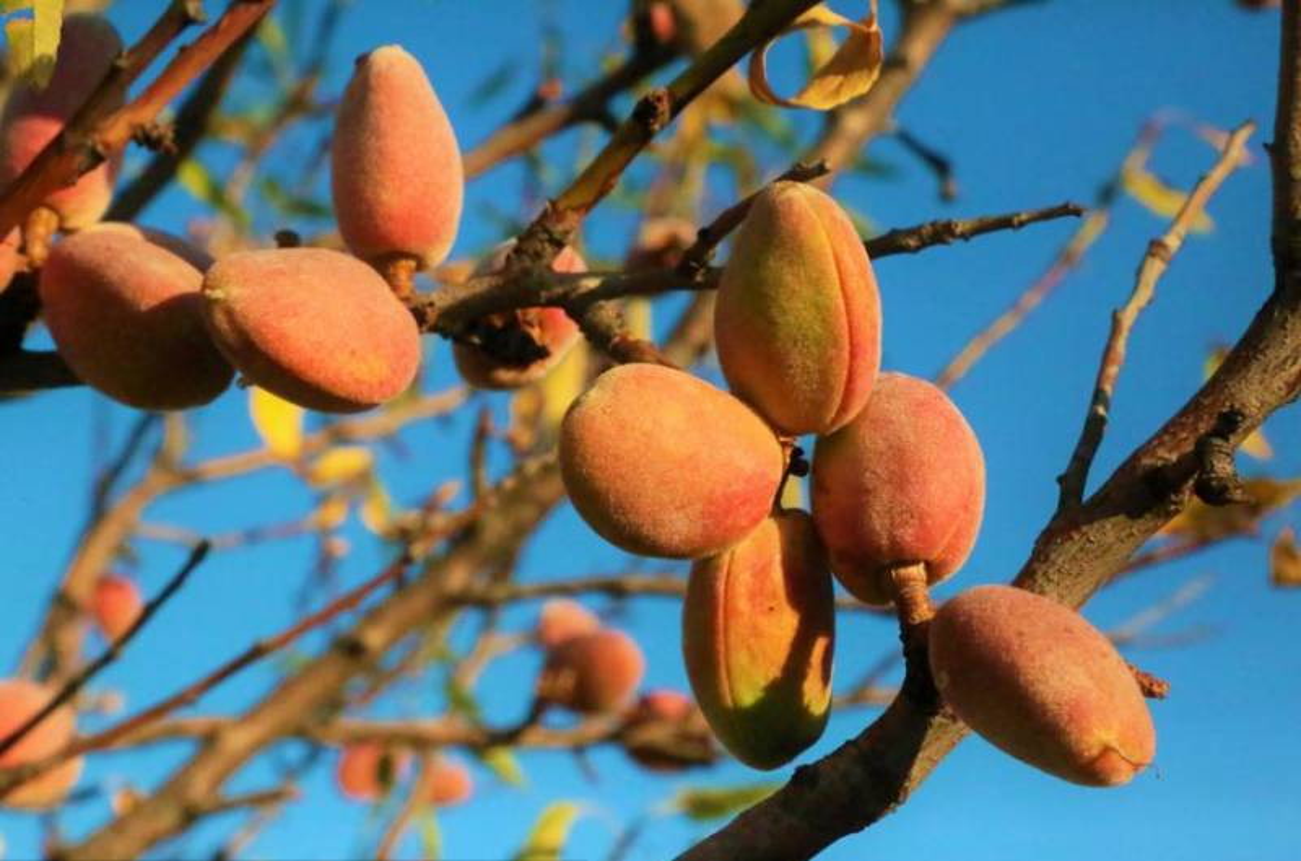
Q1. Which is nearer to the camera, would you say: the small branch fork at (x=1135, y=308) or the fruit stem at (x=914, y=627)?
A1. the fruit stem

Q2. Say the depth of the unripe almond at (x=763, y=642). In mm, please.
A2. 323 mm

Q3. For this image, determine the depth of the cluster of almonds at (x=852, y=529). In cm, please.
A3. 32 cm

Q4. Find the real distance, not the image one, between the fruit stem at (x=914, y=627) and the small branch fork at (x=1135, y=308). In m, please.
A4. 0.09 m

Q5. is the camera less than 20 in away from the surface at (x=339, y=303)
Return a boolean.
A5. true

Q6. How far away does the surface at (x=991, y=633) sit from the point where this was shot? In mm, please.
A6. 295 mm

